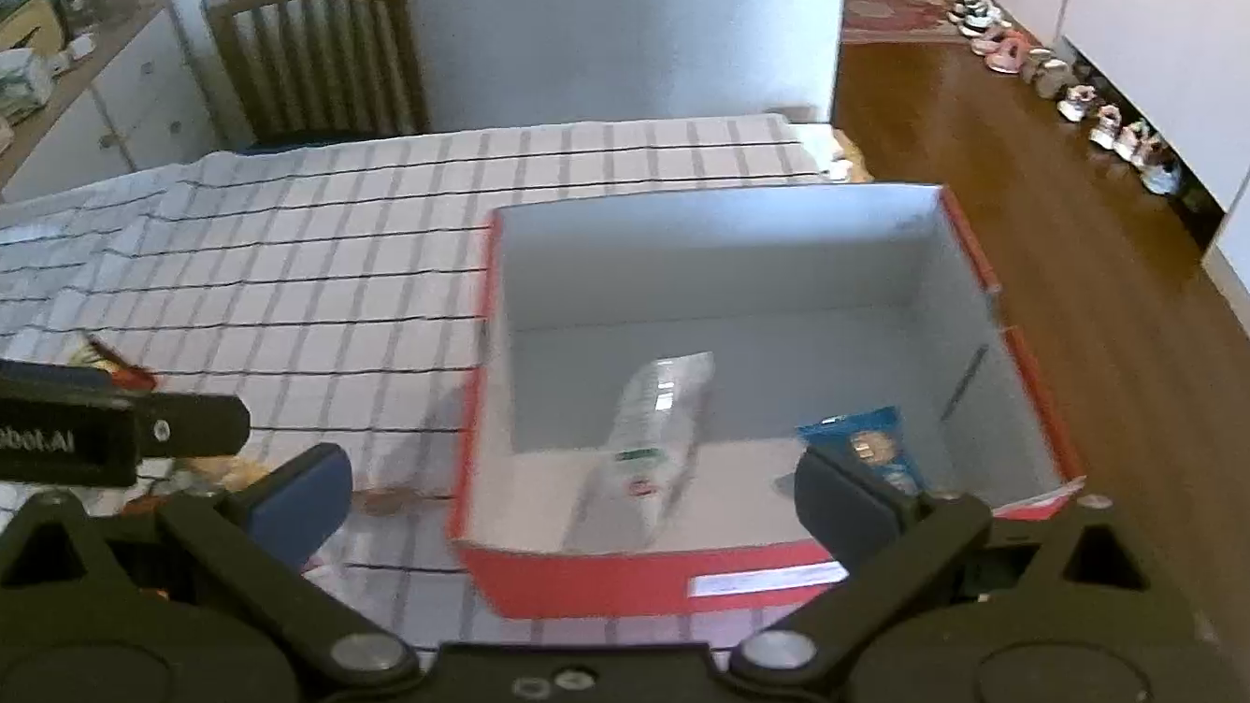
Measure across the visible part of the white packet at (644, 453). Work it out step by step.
Actual size: about 4.5 cm
Edge pixels: (608, 439), (688, 472)
Size in pixels = sqrt((688 - 608)^2 + (472 - 439)^2) = 87 px
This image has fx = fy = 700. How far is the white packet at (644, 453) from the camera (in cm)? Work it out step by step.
Distance from the camera = focal length * actual size / size in pixels = 700 * 4.5 / 87 = 36.2 cm
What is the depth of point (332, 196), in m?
0.611
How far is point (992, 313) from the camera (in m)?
0.325
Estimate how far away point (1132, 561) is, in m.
0.060
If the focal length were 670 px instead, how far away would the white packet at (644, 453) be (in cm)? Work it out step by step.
Distance from the camera = focal length * actual size / size in pixels = 670 * 4.5 / 87 = 34.7 cm
